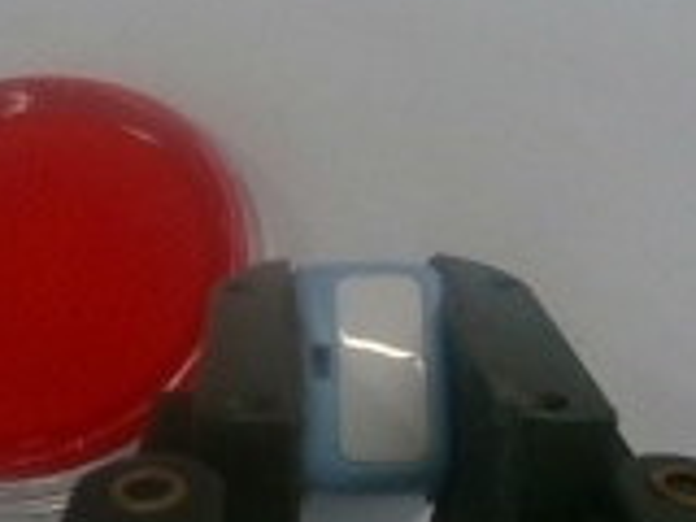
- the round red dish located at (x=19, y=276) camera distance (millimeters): 153
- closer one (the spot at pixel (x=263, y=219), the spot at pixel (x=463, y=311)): spot at pixel (x=463, y=311)
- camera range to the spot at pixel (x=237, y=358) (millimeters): 84
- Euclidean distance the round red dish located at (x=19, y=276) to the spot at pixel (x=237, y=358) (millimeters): 83
